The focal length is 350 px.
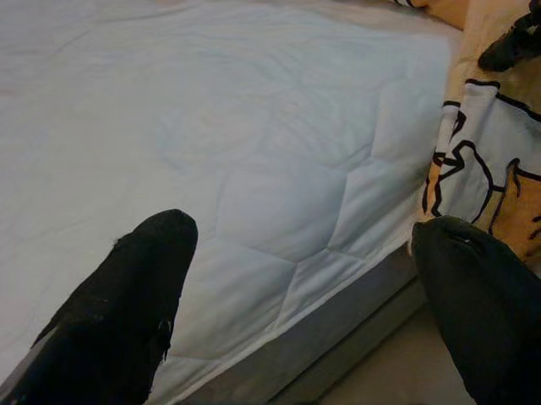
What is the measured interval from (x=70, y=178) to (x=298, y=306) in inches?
12.13

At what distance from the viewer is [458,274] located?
78mm

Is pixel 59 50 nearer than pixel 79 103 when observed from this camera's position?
No

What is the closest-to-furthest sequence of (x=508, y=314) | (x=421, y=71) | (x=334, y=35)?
(x=508, y=314) < (x=421, y=71) < (x=334, y=35)

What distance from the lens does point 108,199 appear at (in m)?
0.378

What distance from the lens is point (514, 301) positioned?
0.063m

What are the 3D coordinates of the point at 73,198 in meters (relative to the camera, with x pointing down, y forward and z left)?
(-0.005, 0.390, 0.229)

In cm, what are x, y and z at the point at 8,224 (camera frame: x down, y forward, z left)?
(2.4, 38.5, 30.0)

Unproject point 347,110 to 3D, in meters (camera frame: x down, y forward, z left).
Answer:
(-0.106, 0.391, -0.083)

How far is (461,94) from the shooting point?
36.7 centimetres

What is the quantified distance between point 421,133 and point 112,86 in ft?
1.446

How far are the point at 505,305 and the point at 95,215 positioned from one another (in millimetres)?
385

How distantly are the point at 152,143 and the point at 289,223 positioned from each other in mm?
203

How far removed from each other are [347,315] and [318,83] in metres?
0.302

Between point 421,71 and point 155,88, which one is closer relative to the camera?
point 421,71

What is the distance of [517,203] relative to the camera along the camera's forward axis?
0.408 m

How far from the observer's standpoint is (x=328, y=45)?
1.509 ft

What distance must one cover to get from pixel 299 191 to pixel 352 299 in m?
0.166

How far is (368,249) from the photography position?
379 mm

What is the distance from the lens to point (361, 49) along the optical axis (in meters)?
0.442

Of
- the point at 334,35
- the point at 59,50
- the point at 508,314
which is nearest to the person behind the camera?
the point at 508,314

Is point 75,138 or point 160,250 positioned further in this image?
point 75,138

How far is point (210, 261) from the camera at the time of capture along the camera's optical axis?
0.327 meters
